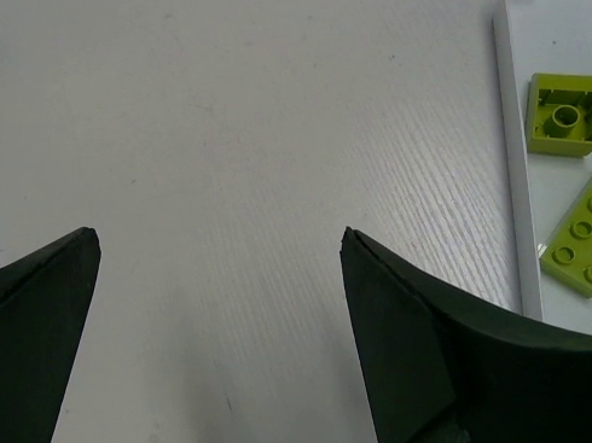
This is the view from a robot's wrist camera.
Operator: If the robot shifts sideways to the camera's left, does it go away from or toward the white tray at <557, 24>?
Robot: away from
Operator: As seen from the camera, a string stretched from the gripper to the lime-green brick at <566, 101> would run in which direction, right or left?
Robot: right
